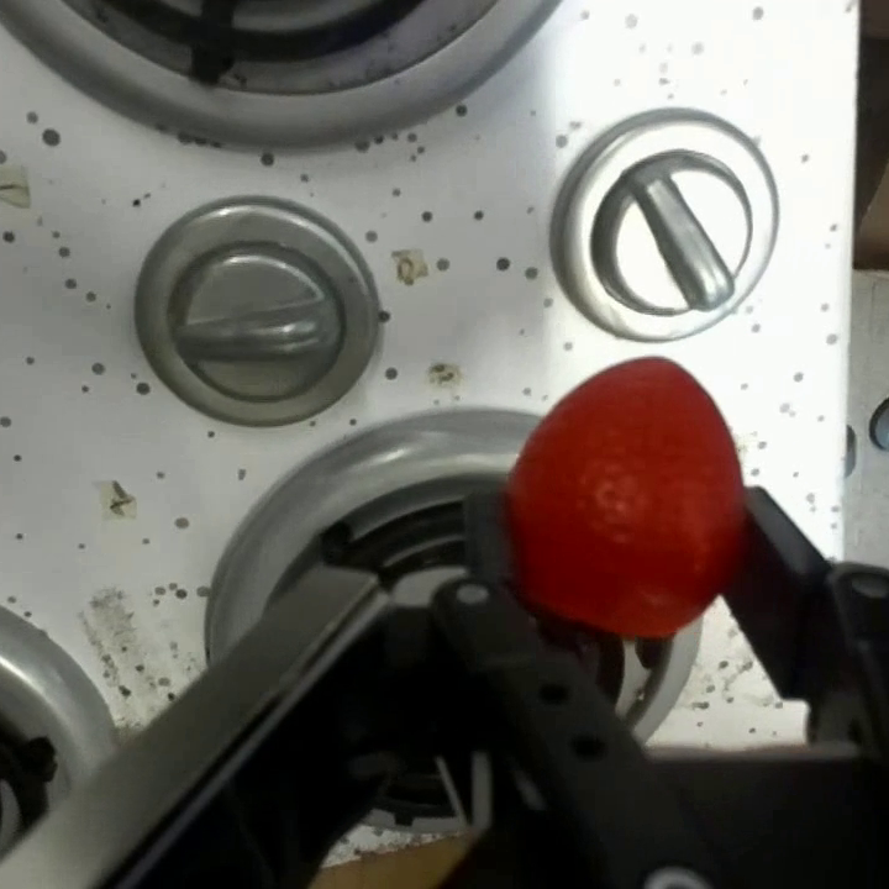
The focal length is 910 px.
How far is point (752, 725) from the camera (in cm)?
27.1
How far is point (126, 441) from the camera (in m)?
0.220
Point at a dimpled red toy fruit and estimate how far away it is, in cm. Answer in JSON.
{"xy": [626, 477], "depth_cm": 15.1}
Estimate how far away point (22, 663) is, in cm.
22.8
